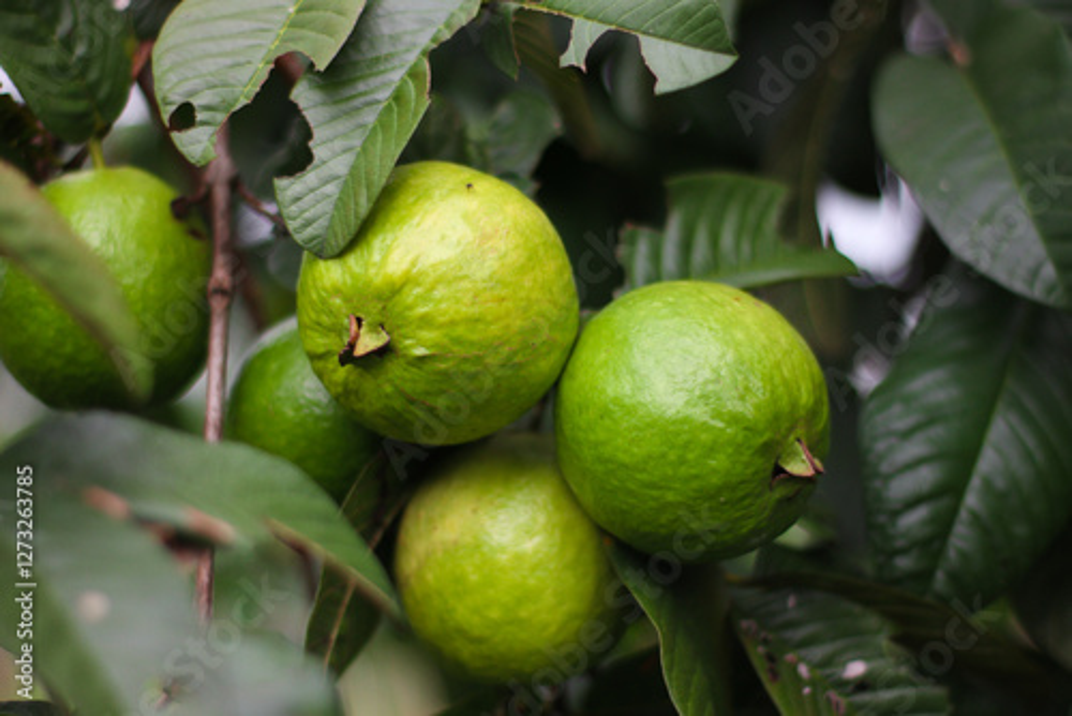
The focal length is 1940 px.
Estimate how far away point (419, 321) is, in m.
0.43
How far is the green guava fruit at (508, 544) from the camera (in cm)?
45.6
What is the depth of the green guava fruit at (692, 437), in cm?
43.5
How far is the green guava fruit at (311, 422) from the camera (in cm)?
46.8
